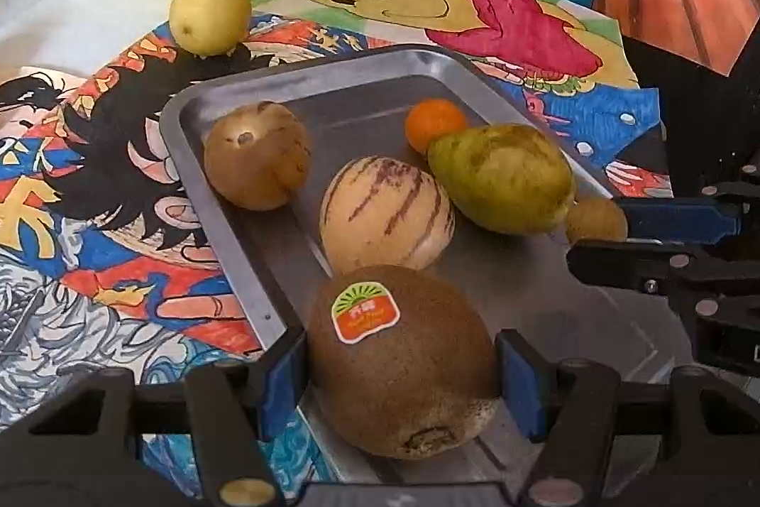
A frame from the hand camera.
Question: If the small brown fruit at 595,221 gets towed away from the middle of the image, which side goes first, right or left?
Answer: right

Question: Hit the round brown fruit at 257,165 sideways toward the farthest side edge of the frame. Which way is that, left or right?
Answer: right

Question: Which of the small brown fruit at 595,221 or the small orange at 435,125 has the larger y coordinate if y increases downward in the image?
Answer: the small brown fruit

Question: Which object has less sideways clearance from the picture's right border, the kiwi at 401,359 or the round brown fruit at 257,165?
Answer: the kiwi

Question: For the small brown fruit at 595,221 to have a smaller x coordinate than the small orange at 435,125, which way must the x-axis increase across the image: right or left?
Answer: left

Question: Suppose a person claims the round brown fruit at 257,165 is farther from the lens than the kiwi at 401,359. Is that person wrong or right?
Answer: right

